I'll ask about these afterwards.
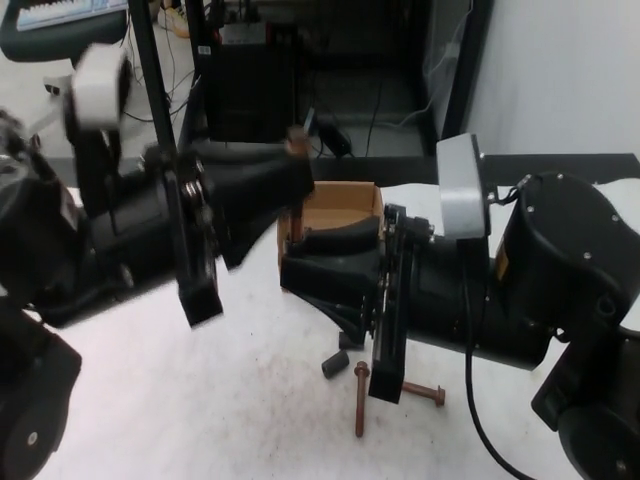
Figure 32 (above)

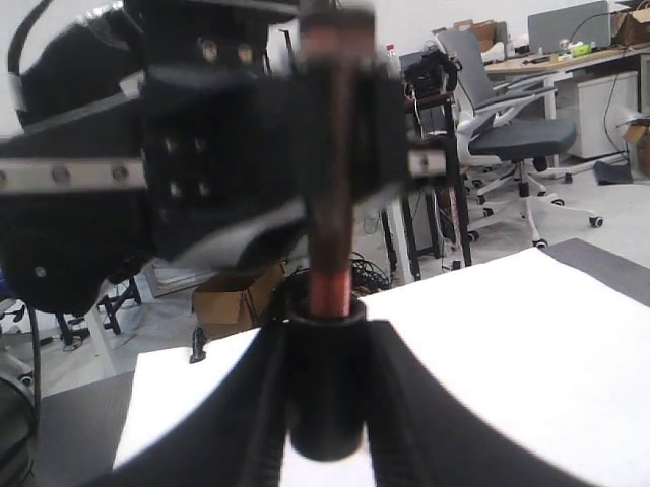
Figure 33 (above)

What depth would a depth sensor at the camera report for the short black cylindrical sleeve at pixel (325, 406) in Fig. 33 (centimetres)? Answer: about 11 centimeters
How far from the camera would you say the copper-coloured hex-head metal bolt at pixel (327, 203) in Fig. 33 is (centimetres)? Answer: about 9 centimeters
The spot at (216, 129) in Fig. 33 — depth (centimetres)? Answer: about 14 centimeters
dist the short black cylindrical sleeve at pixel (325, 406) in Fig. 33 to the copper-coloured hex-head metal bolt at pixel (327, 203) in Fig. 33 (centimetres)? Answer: about 4 centimeters
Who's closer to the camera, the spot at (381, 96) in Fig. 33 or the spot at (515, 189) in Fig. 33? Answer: the spot at (381, 96) in Fig. 33
